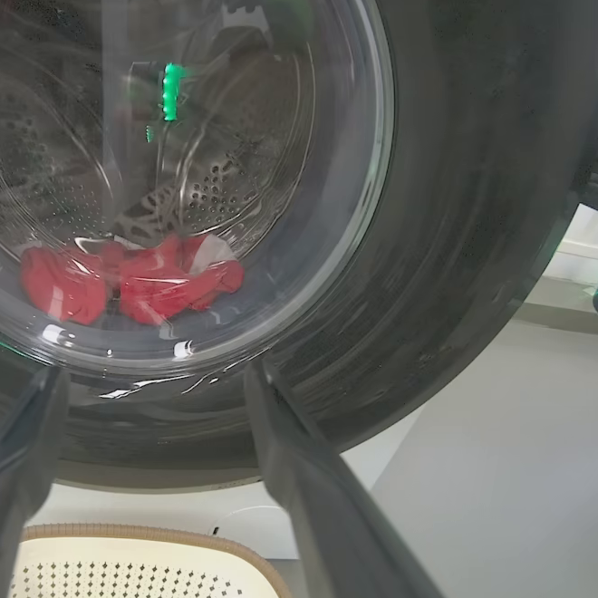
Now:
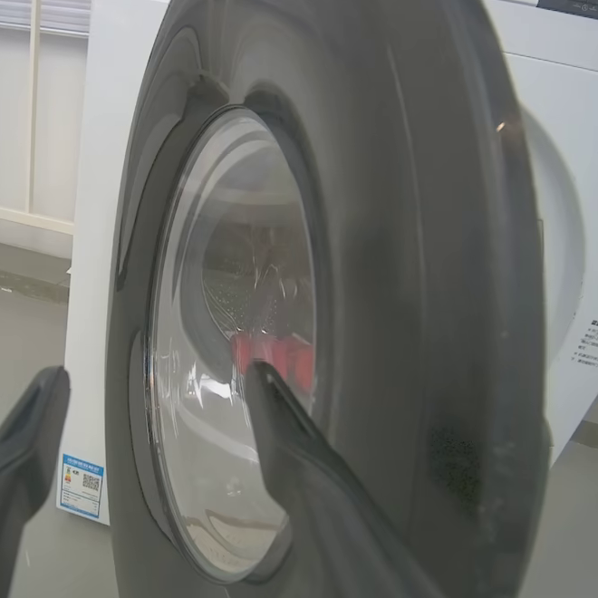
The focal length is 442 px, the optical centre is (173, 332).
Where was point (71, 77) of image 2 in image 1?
out of view
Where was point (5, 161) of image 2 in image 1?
out of view
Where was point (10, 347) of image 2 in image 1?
out of view
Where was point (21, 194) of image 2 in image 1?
out of view
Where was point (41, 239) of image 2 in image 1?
out of view
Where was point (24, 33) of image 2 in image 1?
out of view
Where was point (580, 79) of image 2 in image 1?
out of view
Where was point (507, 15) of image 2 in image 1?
out of view
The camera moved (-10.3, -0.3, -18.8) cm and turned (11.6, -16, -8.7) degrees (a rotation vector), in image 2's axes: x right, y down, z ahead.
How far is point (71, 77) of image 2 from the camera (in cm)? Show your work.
Match in image 1: out of view, so can't triangulate
Depth by eye ≈ 126.4 cm
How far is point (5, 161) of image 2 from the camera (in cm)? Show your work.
Match in image 1: out of view, so can't triangulate
Depth by eye ≈ 142.2 cm
